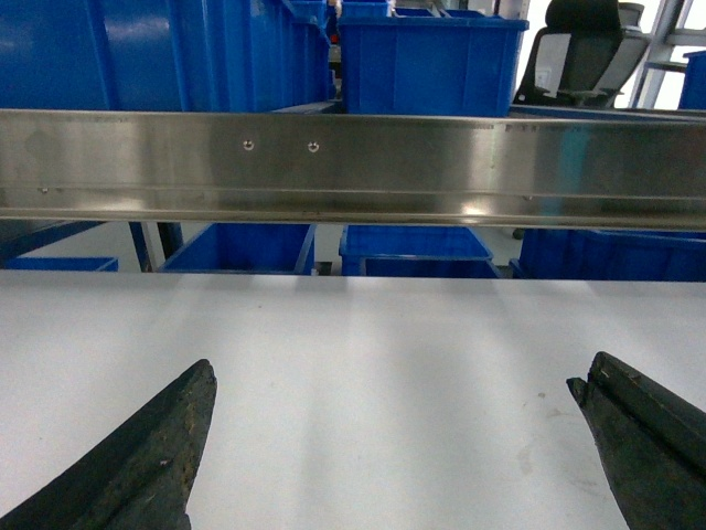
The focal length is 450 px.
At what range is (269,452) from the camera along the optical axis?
308 millimetres

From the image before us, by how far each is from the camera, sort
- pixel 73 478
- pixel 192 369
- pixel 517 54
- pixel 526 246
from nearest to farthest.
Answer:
1. pixel 73 478
2. pixel 192 369
3. pixel 517 54
4. pixel 526 246

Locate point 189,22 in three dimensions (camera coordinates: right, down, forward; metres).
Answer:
(-0.144, -0.212, 0.367)

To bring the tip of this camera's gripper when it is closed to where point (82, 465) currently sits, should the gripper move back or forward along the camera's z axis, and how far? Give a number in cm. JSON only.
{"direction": "back", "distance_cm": 3.1}

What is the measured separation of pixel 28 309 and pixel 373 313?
1.141 feet

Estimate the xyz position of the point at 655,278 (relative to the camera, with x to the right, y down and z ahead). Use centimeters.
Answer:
(50.9, 0.2, 77.0)

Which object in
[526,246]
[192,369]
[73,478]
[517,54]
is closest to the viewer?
[73,478]

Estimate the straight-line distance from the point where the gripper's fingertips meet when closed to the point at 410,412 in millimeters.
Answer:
258

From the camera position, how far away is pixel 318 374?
1.232 ft

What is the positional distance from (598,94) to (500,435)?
6.647 ft

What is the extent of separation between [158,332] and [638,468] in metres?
0.41

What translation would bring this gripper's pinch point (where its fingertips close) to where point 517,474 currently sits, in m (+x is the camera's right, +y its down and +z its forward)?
(0.095, 0.109, 0.198)

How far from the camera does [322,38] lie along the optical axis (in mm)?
856

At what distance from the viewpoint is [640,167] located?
1.348ft

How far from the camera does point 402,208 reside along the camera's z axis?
0.43 metres

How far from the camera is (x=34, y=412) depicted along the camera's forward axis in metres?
0.34

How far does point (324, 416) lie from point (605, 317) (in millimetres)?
309

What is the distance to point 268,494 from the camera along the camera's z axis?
0.923 feet

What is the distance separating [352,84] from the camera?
82.3cm

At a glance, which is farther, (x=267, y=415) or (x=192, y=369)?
(x=267, y=415)

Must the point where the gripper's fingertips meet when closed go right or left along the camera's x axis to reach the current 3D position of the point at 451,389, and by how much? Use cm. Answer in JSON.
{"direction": "right", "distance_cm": 6.4}

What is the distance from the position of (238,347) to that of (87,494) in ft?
1.14

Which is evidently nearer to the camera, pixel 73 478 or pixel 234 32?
pixel 73 478

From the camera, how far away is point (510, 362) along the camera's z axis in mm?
394

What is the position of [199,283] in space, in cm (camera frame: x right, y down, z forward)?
(-18.1, 0.6, 49.4)

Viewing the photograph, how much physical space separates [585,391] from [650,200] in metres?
0.41

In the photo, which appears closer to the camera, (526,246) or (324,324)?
(324,324)
